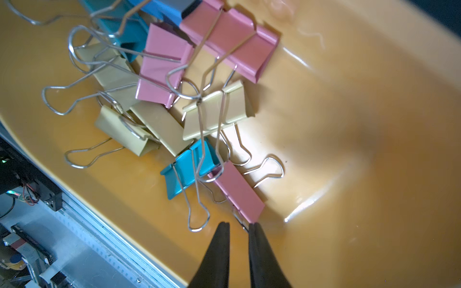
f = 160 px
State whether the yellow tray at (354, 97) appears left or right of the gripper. right
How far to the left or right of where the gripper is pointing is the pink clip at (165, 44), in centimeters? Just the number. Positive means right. -4.7
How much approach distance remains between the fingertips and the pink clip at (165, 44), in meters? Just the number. 0.061
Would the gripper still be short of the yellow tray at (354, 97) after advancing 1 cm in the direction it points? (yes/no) yes
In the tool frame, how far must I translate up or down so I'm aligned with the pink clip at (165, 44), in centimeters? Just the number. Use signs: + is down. -9.4
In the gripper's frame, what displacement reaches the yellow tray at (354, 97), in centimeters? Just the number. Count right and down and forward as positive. [7.0, -6.7, 3.3]
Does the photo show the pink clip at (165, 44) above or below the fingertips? above
